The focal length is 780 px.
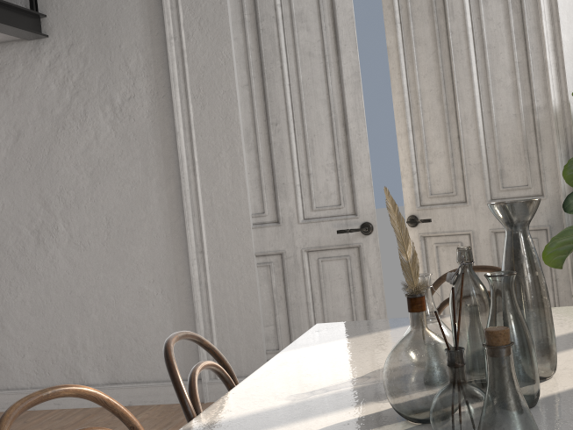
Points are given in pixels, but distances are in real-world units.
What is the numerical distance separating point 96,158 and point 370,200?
6.02 feet

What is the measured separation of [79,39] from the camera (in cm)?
514

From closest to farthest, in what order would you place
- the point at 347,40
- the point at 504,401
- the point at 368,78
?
the point at 504,401
the point at 347,40
the point at 368,78

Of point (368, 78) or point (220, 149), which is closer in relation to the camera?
point (220, 149)

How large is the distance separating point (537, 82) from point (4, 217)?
3.56 m

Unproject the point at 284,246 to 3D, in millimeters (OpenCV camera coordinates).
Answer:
(-9, 191, 4836)

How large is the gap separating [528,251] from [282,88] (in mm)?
3311

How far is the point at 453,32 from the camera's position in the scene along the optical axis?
15.4 ft

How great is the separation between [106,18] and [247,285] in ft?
6.43

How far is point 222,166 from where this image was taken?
4.90 meters

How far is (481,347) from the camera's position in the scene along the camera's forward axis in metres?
1.57

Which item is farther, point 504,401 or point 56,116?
point 56,116

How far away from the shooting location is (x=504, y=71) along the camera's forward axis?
452 centimetres

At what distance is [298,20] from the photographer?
15.6 ft

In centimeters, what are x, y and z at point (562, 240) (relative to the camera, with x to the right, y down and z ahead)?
(148, 14, 412)

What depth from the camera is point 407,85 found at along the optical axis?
16.2 ft

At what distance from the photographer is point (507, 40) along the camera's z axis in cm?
449

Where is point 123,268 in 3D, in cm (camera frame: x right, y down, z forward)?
(-105, 35, 513)

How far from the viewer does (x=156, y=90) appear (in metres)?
5.01

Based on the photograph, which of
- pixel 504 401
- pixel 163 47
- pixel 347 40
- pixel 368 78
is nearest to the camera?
pixel 504 401

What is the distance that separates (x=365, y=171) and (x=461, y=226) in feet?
2.28

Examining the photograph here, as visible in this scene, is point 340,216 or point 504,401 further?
point 340,216

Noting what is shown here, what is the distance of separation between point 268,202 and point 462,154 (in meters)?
1.23
